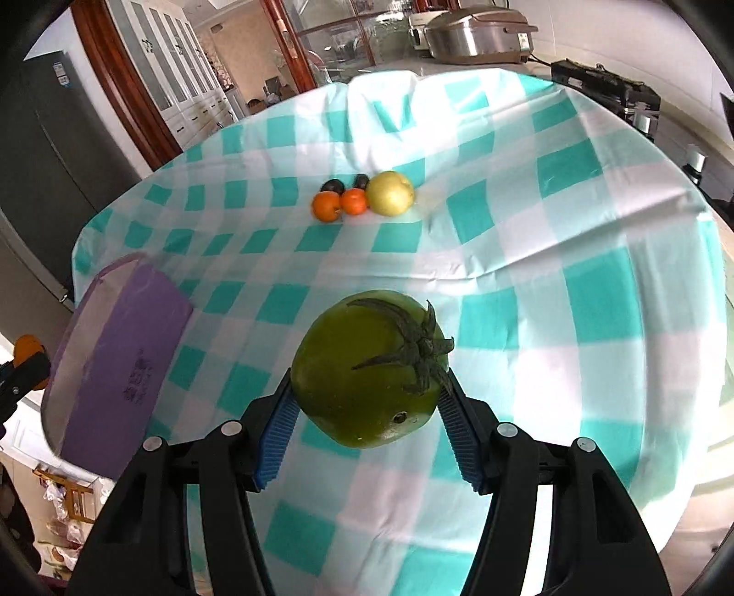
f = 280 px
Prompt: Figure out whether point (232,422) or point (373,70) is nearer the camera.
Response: That's point (232,422).

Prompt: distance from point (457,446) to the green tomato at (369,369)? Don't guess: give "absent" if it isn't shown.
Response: Just about 4.2cm.

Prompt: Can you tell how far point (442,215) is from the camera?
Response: 28.8cm.

